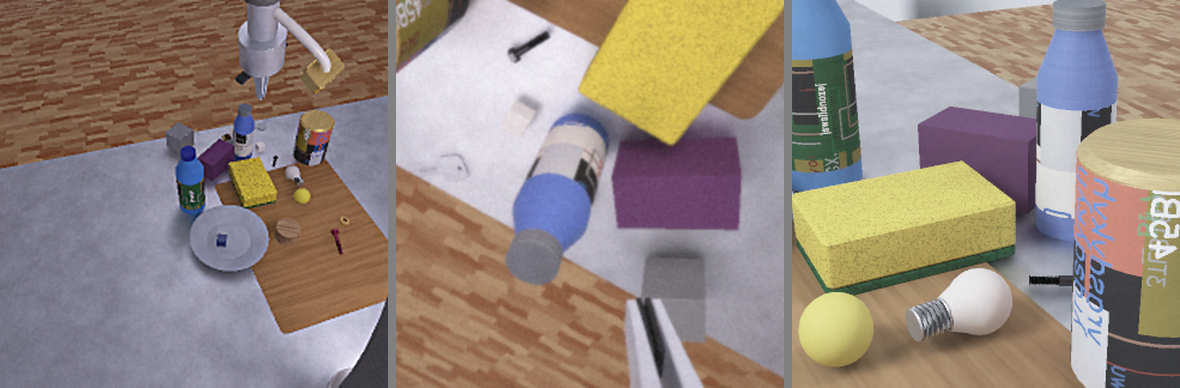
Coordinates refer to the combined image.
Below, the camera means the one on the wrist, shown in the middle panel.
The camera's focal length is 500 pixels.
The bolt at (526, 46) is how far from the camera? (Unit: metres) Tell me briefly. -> 0.336 meters from the camera.
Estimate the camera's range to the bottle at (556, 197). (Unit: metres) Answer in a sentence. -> The camera is 0.286 meters from the bottle at (556, 197).
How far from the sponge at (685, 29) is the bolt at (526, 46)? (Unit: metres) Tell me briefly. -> About 0.109 meters.
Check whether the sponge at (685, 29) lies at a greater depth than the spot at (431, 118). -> No.
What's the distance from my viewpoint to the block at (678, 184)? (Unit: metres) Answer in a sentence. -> The depth is 0.329 meters.
